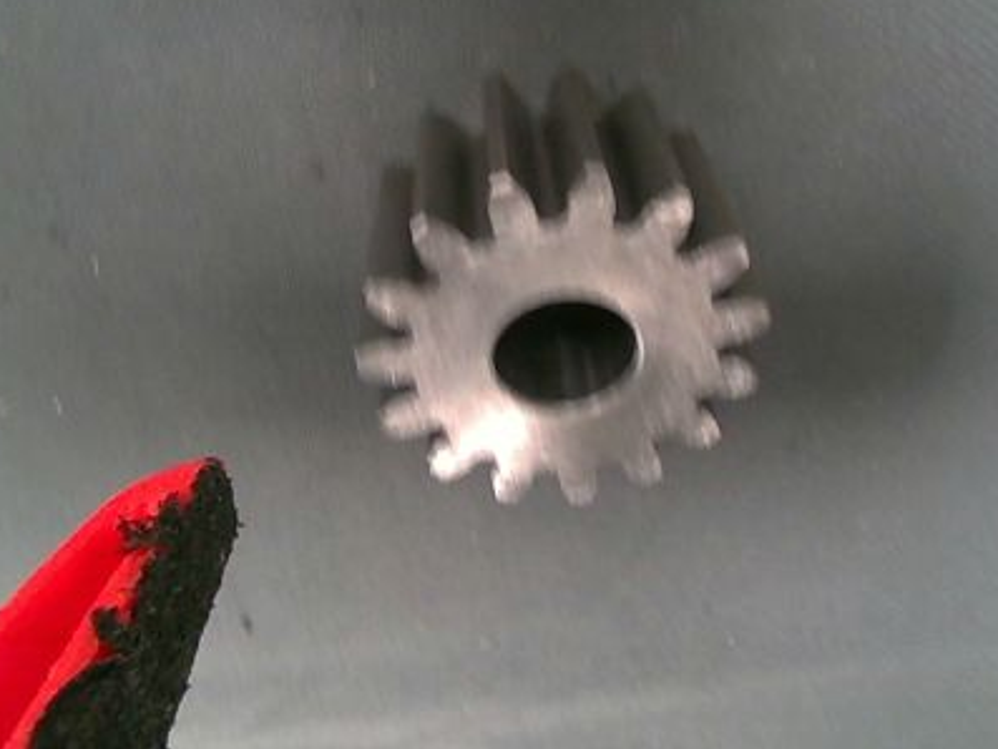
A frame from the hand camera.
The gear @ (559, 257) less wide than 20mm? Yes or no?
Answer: No
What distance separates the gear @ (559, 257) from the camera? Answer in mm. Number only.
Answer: 92
